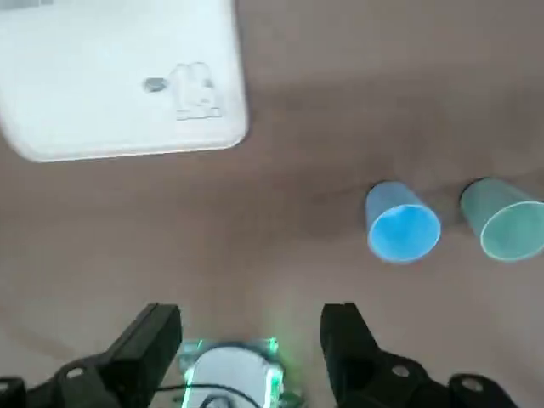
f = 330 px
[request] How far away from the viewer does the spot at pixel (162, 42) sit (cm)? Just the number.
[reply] 35
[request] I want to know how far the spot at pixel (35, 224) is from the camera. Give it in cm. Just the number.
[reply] 49
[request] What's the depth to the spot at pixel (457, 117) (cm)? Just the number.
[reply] 37
